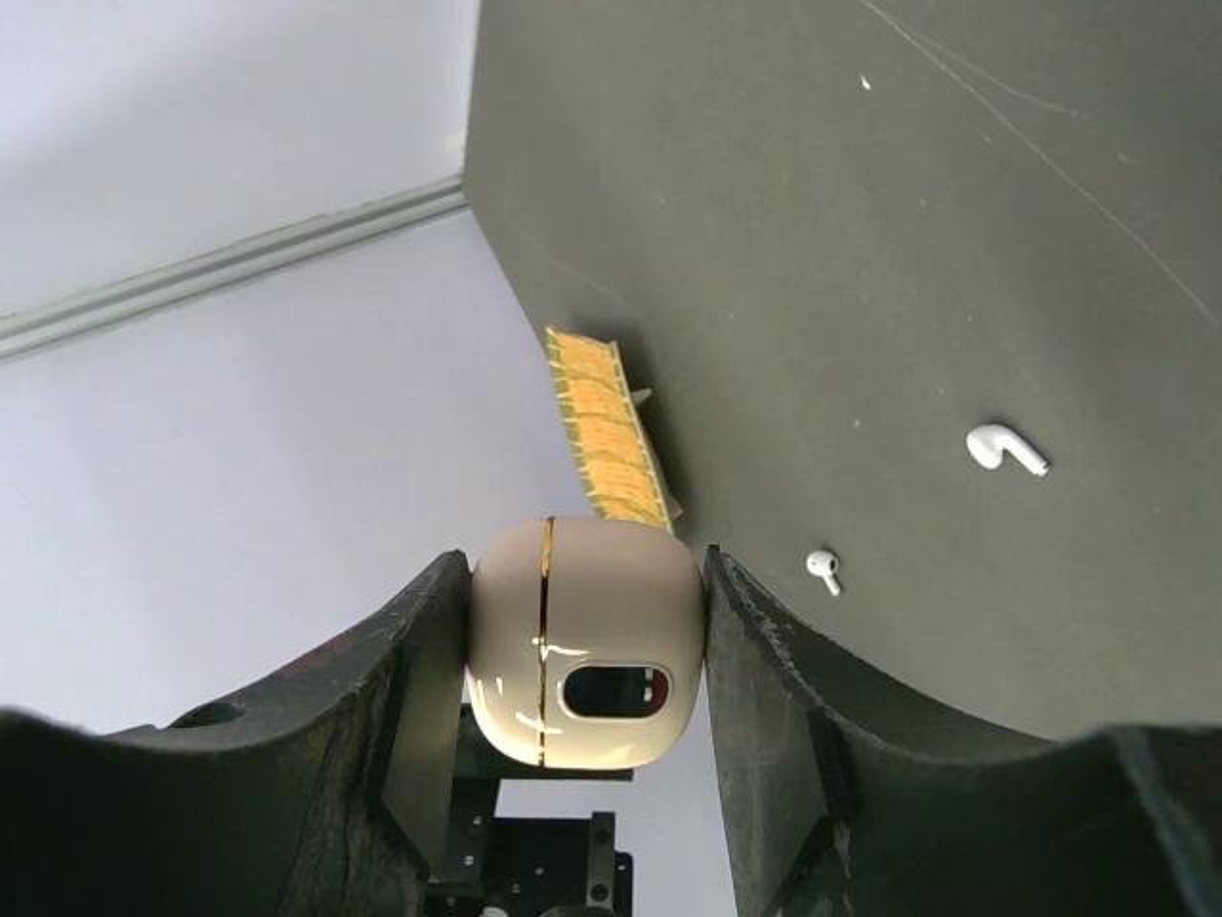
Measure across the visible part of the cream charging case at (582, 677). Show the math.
Actual span ≈ 5.0 cm
Edge pixels: (575, 771), (596, 518)
Span in the image = √((596 − 575)² + (771 − 518)²) = 254 px
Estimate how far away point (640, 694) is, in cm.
13.9
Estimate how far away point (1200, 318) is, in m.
0.22
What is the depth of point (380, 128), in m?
0.70
